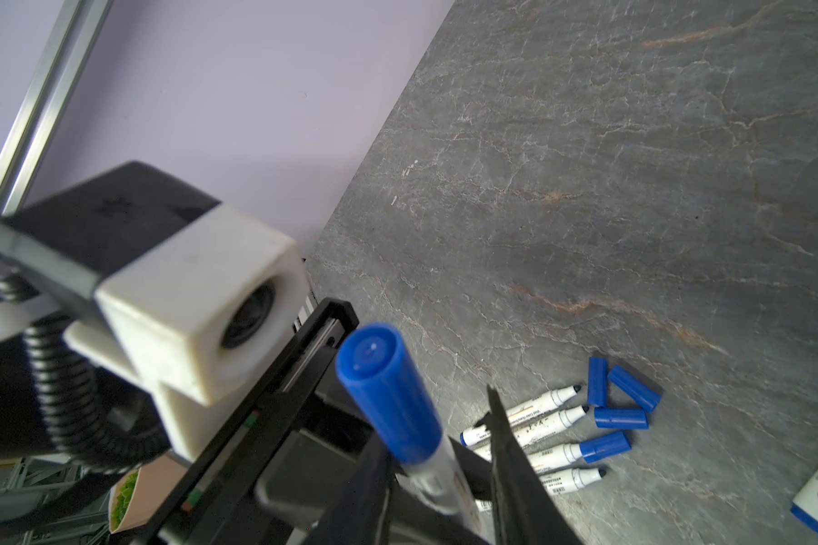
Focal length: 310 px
how much do we translate the arm in the plane normal to the approach direction to target the pen at pixel (392, 392)
Answer in millimetres. Roughly is fine.
9 millimeters to the left, 40 millimeters up
Please report the distance between the lens and the cap at pixel (605, 445). Answer in millimetres. Roughly is fine.
226 millimeters
I'd like to know the vertical offset, gripper frame, from my fingers' line to the cap at pixel (605, 445). Answer in millimetres. Roughly is fine.
128 millimeters down
Please tell me the depth of the pen at pixel (392, 392) as seen from the camera. Answer in millimetres. Roughly is fine.
59 millimeters
Left/right offset of the cap at pixel (605, 445) with respect to the end effector? Answer in millimetres. Roughly is fine.
122 millimeters to the right
